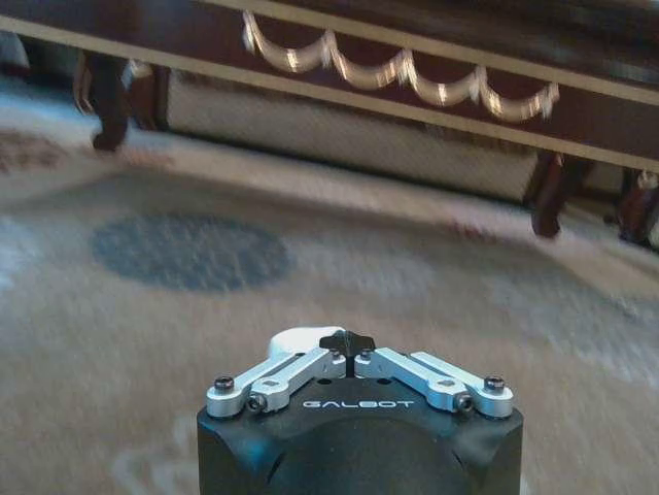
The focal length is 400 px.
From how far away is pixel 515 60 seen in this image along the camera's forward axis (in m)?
0.64

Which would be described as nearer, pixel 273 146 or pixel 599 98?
pixel 599 98

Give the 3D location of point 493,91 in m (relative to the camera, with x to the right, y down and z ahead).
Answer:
(0.282, -0.264, 0.666)

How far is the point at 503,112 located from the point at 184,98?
5.218ft

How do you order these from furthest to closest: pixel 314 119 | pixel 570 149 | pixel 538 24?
pixel 314 119, pixel 570 149, pixel 538 24

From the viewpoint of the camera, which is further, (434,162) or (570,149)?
(434,162)

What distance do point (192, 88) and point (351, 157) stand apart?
808 millimetres

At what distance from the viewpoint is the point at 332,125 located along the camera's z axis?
1.93 m

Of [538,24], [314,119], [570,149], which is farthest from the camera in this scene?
[314,119]

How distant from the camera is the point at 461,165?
1.99 metres

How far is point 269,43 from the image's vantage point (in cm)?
64.4

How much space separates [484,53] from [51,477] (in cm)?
75.1

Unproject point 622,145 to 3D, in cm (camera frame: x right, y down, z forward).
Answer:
(51.6, -18.0, 69.1)

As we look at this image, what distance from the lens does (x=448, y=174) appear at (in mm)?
2015

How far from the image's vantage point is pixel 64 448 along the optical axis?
0.34 meters

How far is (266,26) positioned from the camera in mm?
632

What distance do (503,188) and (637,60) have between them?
4.741 ft

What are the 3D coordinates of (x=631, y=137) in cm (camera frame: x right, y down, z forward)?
(52.6, -19.2, 68.4)

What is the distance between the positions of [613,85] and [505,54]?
0.604 ft

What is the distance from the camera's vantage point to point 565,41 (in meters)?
0.63

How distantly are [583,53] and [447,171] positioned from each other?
1.40 meters

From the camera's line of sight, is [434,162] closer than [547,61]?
No

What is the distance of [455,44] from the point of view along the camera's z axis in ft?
2.08
